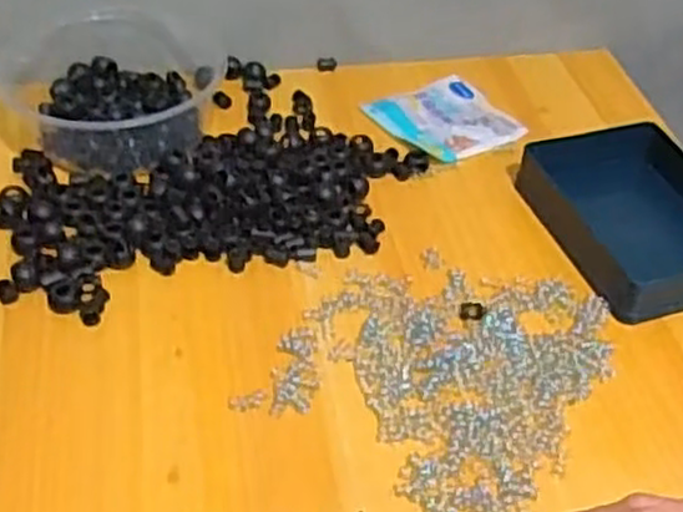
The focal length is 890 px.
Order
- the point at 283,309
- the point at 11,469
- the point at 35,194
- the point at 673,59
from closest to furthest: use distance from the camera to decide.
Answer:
1. the point at 11,469
2. the point at 283,309
3. the point at 35,194
4. the point at 673,59

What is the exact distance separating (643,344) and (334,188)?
0.721 ft

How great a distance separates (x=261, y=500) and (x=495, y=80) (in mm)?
424

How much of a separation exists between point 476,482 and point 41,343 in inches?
9.82

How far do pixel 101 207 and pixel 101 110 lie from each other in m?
0.107

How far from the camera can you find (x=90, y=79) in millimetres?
665

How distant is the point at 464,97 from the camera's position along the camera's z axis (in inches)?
27.46

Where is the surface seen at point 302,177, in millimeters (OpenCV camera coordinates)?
(-25, -51, 592)

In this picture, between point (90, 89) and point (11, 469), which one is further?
point (90, 89)

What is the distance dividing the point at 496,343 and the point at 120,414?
205 mm

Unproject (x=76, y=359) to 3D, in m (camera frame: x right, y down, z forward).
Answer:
(-0.142, 0.056, 0.495)

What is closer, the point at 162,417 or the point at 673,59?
the point at 162,417

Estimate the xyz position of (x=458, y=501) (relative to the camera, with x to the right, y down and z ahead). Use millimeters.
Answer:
(56, 119, 423)

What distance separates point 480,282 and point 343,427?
13.8cm

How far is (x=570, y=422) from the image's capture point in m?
0.459

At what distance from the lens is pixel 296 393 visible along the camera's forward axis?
47.4cm

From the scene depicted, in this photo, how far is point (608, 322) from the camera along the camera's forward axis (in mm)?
514

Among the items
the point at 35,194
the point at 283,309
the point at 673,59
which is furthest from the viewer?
the point at 673,59

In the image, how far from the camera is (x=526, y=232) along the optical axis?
58.1cm

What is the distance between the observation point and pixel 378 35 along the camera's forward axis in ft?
2.375

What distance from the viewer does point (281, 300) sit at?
20.73 inches

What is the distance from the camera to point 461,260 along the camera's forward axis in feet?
1.835

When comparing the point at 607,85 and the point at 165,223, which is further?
the point at 607,85
